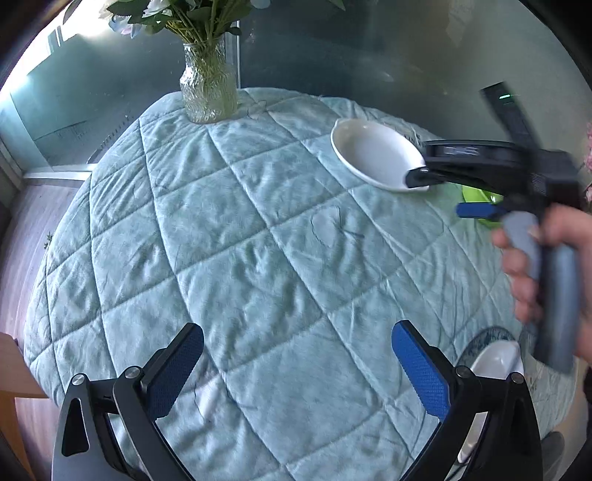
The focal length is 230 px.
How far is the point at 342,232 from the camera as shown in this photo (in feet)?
0.773

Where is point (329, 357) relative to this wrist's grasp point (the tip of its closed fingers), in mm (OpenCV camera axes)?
(29, 53, 53)

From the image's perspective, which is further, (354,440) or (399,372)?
(399,372)

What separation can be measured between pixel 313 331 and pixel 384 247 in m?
0.118

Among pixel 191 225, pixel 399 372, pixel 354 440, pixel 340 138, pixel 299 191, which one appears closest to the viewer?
pixel 354 440

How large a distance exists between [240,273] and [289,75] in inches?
19.82

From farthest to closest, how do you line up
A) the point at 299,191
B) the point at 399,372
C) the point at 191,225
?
the point at 299,191, the point at 191,225, the point at 399,372

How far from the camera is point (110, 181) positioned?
23.7 centimetres

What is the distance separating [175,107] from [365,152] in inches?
13.96

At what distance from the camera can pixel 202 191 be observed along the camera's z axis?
0.240 metres

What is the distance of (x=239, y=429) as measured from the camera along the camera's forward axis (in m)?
0.148

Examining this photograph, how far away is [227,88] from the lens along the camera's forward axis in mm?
281

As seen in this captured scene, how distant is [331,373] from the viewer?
0.178 metres

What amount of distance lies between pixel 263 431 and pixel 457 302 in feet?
0.803

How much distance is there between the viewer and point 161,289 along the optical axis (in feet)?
0.625

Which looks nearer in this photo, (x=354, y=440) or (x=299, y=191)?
(x=354, y=440)

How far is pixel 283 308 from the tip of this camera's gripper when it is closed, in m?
0.069

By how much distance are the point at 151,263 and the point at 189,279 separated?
0.049 meters

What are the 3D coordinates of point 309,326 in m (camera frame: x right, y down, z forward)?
(0.012, 0.061, 0.194)

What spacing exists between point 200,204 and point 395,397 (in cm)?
28.3

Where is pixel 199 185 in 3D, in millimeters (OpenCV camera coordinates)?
(-115, -84, 243)

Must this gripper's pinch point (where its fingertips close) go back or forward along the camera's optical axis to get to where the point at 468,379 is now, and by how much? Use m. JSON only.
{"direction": "back", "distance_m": 0.075}

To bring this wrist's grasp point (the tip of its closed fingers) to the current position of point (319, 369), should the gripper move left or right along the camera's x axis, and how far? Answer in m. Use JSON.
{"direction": "right", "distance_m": 0.021}

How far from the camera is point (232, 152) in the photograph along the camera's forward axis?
0.270m

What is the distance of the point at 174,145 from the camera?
27.1 centimetres

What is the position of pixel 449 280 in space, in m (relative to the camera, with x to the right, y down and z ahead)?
(0.182, 0.028, 0.225)
